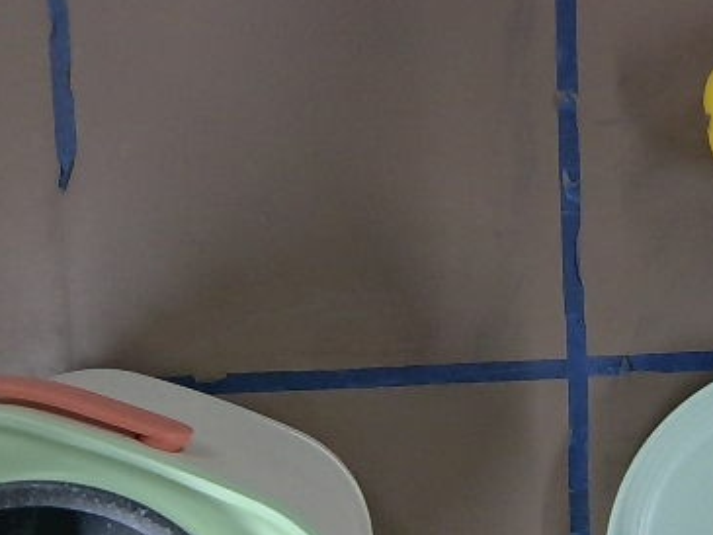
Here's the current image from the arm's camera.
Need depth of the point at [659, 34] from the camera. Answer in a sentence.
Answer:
From the lens, the point at [659, 34] is about 43.1 centimeters away.
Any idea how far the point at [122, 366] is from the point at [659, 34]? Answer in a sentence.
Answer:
The point at [659, 34] lies at a distance from the point at [122, 366] of about 30.8 centimeters.
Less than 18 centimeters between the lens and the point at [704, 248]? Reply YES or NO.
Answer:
NO
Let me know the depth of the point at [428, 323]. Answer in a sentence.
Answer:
The point at [428, 323] sits 44.4 centimeters from the camera.
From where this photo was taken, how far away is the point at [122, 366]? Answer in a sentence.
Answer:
Along the camera's viewing axis, the point at [122, 366] is 45.7 centimeters out.
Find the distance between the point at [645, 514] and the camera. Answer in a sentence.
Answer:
From the lens, the point at [645, 514] is about 42.4 centimeters away.
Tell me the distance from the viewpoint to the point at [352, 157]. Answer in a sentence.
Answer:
The distance from the camera to the point at [352, 157] is 44.5 centimeters.
